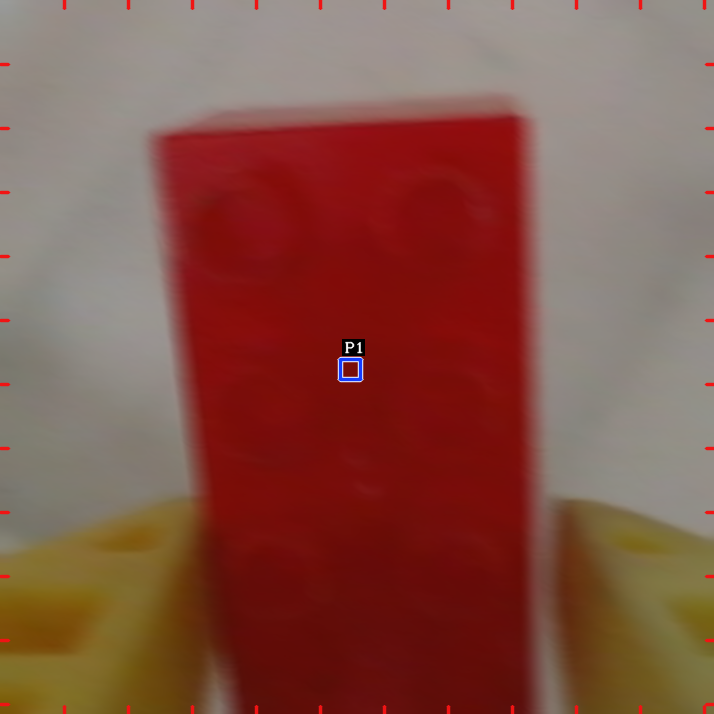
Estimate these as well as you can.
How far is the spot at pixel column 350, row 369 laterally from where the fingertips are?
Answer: left 0.4cm
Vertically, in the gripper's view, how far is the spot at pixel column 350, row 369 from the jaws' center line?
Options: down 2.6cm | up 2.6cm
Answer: up 2.6cm
